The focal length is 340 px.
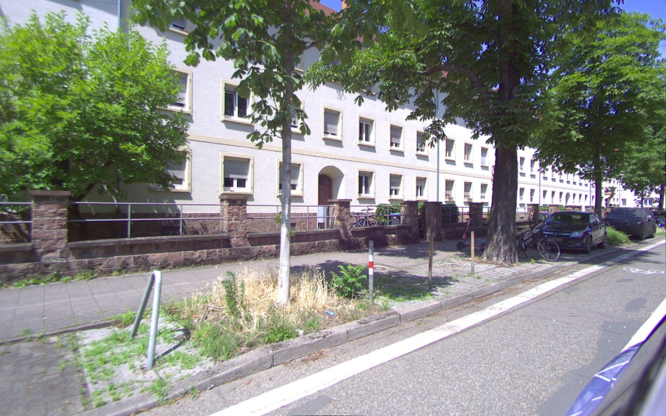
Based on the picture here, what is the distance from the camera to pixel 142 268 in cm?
714

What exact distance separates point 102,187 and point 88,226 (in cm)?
135

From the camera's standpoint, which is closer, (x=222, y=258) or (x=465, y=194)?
(x=222, y=258)

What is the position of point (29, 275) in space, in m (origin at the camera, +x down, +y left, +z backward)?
(1.20, 5.20, -5.99)

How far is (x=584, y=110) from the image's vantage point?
15.2 meters

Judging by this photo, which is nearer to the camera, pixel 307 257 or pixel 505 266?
pixel 505 266

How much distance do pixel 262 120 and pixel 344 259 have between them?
4.85m

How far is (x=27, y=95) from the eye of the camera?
772 centimetres

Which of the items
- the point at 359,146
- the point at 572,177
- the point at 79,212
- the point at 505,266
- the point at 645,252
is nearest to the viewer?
the point at 505,266

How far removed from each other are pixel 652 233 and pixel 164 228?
24.5m

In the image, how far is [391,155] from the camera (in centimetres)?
2145

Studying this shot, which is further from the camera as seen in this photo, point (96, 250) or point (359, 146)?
point (359, 146)

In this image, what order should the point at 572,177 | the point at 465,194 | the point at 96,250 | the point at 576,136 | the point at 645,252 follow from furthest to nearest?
the point at 572,177
the point at 465,194
the point at 576,136
the point at 645,252
the point at 96,250

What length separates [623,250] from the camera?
12384 millimetres

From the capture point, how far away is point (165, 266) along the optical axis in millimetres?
7398

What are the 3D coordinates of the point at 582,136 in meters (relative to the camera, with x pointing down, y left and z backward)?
(-3.00, -11.74, -15.89)

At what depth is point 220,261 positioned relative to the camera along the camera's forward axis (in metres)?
8.19

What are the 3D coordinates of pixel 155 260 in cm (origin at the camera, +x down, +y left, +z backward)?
(114, 367, -730)

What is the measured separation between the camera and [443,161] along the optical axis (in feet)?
82.8

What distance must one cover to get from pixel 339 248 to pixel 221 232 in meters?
3.71

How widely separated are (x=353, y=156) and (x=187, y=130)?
9047 mm

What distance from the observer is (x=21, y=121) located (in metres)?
7.91

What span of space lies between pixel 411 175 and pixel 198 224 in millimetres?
14237
